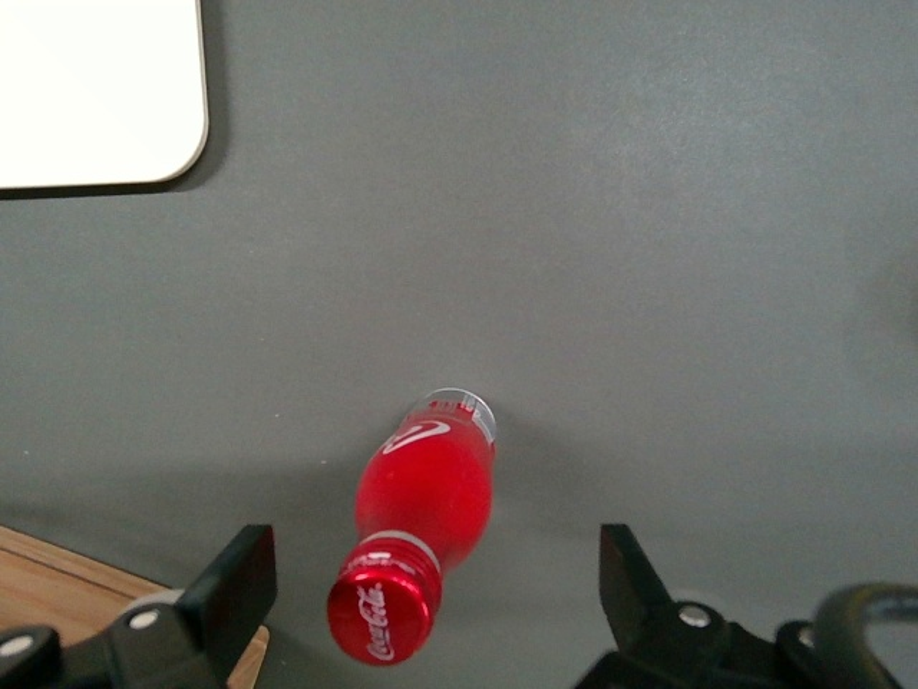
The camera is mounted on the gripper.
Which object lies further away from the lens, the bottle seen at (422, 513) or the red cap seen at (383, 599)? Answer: The more distant is the bottle.
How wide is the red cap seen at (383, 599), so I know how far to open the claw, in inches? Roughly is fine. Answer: The red cap seen at (383, 599): about 1 in.
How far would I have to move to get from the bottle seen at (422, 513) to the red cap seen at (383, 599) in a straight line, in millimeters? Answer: It comes to 39 mm.
